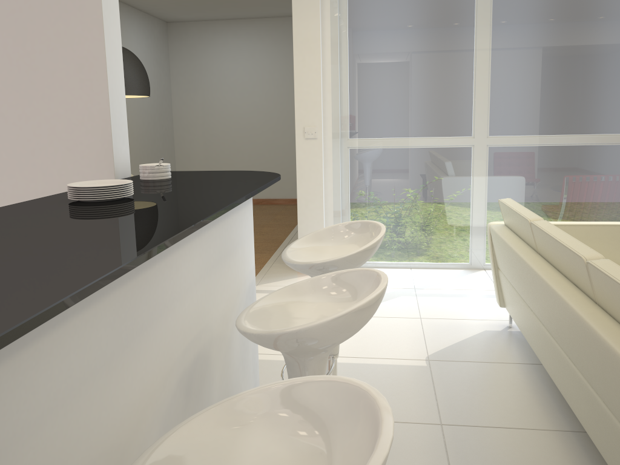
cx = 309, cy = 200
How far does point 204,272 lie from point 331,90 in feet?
11.8

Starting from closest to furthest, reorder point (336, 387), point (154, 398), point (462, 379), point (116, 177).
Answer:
point (336, 387)
point (154, 398)
point (116, 177)
point (462, 379)

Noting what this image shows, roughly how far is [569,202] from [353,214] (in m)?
2.00

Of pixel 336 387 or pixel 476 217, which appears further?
pixel 476 217

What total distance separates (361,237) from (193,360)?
1.01 m

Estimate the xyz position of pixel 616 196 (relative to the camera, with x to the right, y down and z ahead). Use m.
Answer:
(2.81, -0.04, 4.92)

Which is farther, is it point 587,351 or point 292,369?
point 587,351

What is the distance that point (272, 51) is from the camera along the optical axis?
912 cm

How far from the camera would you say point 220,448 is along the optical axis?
95 cm

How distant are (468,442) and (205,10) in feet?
25.0

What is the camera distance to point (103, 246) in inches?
43.6

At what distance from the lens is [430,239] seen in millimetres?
5206

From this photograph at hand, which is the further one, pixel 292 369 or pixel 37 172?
pixel 37 172

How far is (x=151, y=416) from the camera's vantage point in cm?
133

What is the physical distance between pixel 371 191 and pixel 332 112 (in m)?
0.84

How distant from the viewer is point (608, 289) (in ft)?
6.15

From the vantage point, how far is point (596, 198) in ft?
16.2

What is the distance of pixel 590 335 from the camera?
188cm

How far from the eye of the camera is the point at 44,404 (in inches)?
35.7

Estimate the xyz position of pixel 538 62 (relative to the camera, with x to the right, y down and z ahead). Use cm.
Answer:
(206, -125, 483)

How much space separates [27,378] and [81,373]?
161 millimetres

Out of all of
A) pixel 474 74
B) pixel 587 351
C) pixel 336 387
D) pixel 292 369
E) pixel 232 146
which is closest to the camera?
pixel 336 387

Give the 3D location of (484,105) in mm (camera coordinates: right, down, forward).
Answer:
(1605, -883, 4941)
